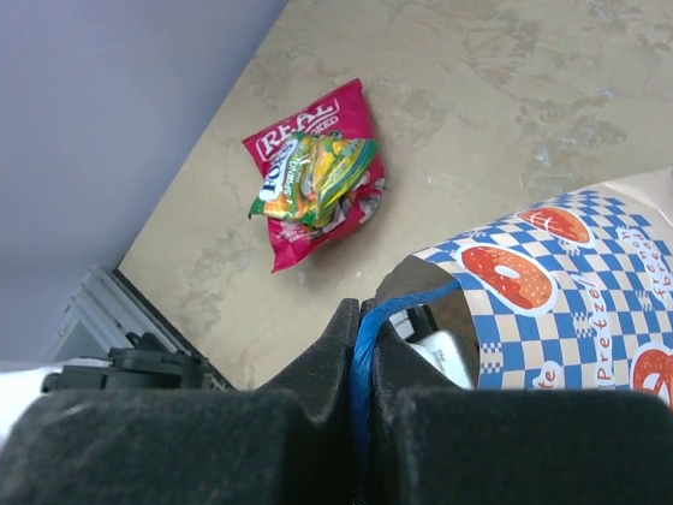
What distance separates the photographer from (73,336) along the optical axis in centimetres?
83.3

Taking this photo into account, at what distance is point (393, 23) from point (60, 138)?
1.698 feet

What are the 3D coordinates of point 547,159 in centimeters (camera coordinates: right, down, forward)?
(24.9, -11.0, 54.2)

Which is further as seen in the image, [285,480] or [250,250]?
[250,250]

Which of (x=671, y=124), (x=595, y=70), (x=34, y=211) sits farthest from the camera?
(x=34, y=211)

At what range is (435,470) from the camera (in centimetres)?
3.0

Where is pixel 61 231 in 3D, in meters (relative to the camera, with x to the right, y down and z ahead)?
(-0.435, -0.033, 0.768)

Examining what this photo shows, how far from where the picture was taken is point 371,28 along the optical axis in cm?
72.2

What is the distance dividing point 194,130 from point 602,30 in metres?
0.647

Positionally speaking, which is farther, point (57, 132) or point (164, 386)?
point (57, 132)

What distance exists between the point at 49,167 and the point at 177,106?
0.216 metres

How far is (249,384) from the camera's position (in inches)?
25.50

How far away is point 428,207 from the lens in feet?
1.954

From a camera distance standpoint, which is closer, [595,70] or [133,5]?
[595,70]

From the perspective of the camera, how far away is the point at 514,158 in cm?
56.1

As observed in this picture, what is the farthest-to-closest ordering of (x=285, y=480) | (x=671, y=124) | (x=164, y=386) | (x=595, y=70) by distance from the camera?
(x=595, y=70), (x=671, y=124), (x=164, y=386), (x=285, y=480)

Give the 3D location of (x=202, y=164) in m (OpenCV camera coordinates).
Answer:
(-0.225, -0.149, 0.811)

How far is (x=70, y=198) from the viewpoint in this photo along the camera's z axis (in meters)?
0.755

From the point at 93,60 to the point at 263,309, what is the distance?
428 mm

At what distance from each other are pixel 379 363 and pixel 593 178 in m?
0.517

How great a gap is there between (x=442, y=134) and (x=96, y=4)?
50.2 cm

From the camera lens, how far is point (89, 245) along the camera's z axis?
2.670 ft

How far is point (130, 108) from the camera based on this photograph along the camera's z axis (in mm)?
754
